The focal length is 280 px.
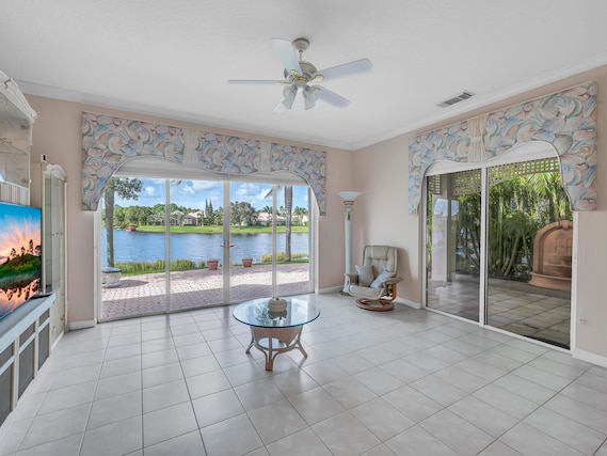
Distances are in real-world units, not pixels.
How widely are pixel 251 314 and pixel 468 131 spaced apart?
11.4 ft

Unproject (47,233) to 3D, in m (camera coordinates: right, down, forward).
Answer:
(-2.59, 0.05, 2.73)

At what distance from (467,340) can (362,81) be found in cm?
313

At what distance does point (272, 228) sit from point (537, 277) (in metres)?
3.63

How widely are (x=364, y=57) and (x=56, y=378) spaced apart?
3936mm

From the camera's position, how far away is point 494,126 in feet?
11.3

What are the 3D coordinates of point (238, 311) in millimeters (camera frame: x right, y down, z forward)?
(-692, 870, 2936)

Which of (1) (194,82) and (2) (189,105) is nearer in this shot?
(1) (194,82)

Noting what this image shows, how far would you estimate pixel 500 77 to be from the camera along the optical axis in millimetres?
3063

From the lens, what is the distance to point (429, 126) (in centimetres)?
425

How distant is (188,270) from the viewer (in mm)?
4456

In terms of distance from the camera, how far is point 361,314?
4.19 meters

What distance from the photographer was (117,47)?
7.84 feet

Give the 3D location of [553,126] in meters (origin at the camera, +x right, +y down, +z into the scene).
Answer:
(2.48, -1.01, 2.97)

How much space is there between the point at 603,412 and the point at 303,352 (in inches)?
88.0

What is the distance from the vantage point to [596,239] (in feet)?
9.25

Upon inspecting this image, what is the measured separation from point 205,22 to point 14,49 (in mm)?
1836

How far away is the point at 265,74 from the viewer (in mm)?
2939

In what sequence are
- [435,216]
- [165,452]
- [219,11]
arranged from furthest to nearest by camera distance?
[435,216] > [219,11] > [165,452]

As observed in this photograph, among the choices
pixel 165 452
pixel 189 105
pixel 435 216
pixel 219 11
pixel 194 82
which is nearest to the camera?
pixel 165 452

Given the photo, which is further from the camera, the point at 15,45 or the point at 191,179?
the point at 191,179

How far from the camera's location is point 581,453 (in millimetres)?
1752
